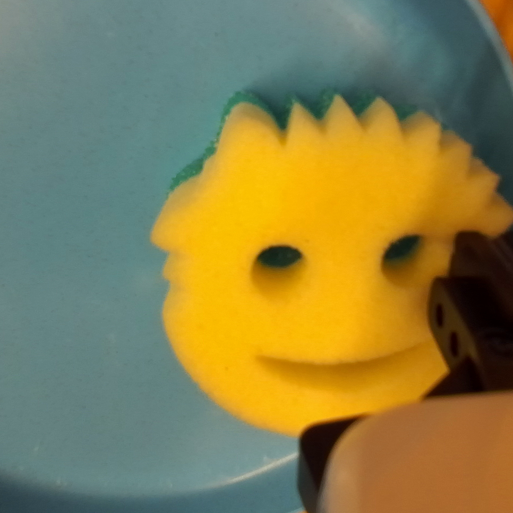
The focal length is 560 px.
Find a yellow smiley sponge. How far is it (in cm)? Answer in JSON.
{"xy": [319, 210], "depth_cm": 14.4}
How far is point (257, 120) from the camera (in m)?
0.14
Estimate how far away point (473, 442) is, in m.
0.07
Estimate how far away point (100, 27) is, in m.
0.15
